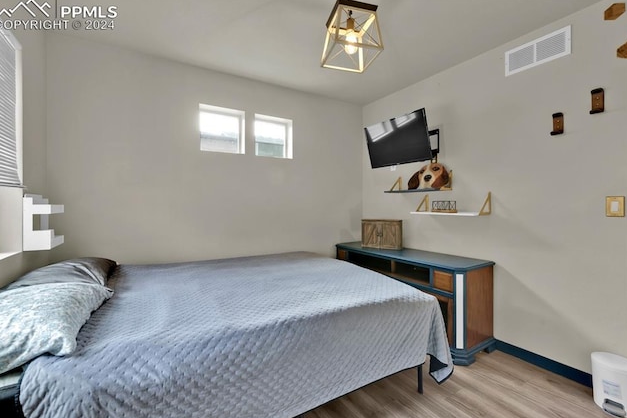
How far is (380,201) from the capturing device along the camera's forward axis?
377 centimetres

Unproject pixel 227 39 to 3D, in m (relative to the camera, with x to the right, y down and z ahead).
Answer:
(-0.73, -1.44, 2.39)

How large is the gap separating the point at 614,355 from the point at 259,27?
11.2 feet

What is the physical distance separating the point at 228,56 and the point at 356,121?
1.97 meters

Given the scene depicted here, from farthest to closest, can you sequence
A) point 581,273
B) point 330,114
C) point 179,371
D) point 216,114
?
point 330,114 → point 216,114 → point 581,273 → point 179,371

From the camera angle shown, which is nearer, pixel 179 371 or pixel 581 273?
pixel 179 371

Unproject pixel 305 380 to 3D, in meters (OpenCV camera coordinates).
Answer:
(-0.04, 0.88, 1.46)

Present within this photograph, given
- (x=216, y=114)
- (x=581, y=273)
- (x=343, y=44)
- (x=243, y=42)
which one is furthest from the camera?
(x=216, y=114)

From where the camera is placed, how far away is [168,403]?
43.9 inches

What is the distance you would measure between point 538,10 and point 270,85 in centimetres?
248

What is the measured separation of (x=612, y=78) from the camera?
76.1 inches

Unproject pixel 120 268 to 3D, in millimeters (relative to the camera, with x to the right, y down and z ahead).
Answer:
(-1616, 497, 2352)

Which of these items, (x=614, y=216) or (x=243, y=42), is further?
(x=243, y=42)

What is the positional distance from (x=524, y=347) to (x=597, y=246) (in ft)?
3.29

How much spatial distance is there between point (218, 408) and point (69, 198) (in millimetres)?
2228

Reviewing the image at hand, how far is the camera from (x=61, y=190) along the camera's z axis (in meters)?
2.35

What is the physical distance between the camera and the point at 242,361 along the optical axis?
129 cm

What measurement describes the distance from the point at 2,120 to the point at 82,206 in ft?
3.24

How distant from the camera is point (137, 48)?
8.40 ft

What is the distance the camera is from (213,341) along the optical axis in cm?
126

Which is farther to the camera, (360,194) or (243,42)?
(360,194)

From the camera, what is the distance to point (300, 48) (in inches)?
99.7

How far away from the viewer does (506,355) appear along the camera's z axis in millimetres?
2473
